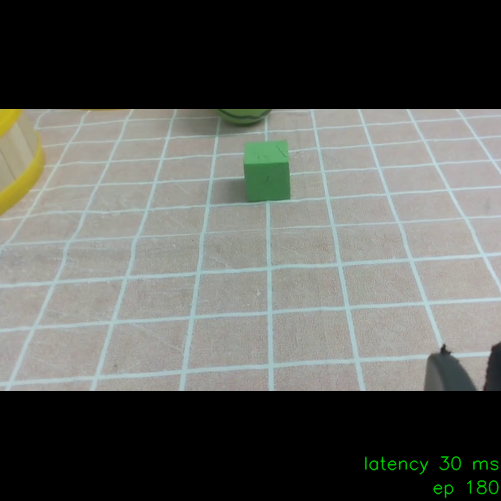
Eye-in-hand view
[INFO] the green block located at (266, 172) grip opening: 1.4 in.
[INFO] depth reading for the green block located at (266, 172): 14.5 in.
